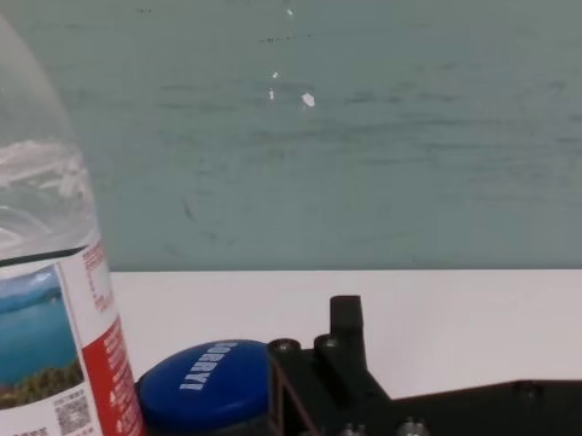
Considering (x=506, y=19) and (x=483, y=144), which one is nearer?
(x=506, y=19)

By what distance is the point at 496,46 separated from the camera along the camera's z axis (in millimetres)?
443

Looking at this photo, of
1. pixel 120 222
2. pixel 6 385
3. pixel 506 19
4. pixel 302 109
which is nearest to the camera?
pixel 6 385

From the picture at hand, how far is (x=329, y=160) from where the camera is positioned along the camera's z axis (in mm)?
504

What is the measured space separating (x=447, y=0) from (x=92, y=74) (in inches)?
10.22

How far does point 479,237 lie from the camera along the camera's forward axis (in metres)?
0.491

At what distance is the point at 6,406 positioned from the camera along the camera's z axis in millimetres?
234

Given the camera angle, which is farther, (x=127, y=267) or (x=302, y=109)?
(x=127, y=267)

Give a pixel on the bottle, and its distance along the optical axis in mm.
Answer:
(21,255), 227 mm

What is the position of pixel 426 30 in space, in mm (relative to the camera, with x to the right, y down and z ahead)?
(85, -117, 453)

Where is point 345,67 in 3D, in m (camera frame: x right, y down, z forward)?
(0.036, -0.099, 0.477)

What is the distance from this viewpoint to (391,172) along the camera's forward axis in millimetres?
493

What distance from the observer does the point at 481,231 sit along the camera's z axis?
1.603ft

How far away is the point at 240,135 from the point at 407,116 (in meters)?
0.120

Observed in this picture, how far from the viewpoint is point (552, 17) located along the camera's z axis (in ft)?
1.401

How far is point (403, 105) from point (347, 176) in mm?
65

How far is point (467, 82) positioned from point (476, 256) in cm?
12.0

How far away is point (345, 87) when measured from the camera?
1.582ft
